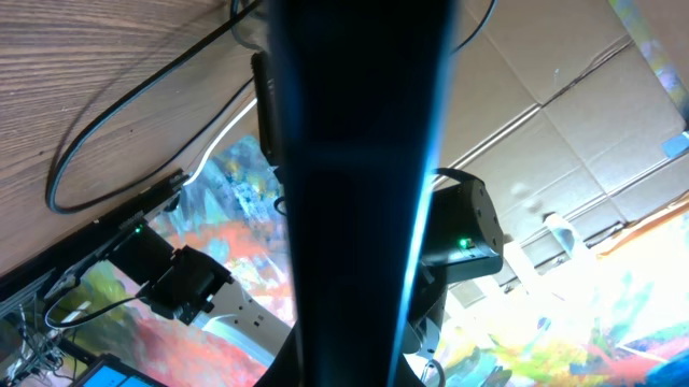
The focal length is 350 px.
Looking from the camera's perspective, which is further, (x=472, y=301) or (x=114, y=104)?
(x=472, y=301)

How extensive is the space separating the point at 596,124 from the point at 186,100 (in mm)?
900

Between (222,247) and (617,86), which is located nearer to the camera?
(617,86)

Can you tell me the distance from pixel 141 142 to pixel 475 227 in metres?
0.298

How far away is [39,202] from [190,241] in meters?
0.993

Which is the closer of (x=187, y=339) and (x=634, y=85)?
(x=634, y=85)

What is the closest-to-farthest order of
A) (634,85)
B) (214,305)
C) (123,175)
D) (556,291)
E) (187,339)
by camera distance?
(123,175)
(214,305)
(634,85)
(556,291)
(187,339)

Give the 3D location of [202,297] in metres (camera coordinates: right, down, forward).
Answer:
(-0.179, 0.129, 0.437)

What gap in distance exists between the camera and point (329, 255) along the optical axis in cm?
5.1

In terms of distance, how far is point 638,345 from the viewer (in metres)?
1.068

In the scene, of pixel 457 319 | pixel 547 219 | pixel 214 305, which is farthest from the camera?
pixel 457 319

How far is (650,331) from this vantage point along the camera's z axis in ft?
3.415

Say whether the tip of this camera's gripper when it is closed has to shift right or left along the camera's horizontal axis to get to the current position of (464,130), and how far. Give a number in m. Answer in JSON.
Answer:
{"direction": "right", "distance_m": 0.303}

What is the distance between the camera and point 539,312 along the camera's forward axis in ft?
3.547

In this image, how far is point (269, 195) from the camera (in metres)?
1.063

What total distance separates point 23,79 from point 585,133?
3.279ft

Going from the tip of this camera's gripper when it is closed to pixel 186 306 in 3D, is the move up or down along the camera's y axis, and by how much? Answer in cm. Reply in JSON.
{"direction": "down", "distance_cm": 10.3}

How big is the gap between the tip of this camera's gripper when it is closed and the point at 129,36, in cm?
18.0

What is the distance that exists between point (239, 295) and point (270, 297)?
0.819m

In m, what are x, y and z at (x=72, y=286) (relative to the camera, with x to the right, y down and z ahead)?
(-0.317, 0.107, 0.402)

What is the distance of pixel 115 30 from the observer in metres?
0.167

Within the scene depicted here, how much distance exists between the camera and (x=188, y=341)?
139.1 cm

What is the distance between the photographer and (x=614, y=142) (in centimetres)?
83.4

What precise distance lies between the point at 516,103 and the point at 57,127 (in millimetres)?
881

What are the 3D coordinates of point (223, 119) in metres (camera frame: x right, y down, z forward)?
(-0.180, -0.110, 0.516)

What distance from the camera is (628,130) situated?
2.682 ft

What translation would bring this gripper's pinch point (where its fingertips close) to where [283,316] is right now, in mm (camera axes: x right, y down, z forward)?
(-223, 411, 1172)
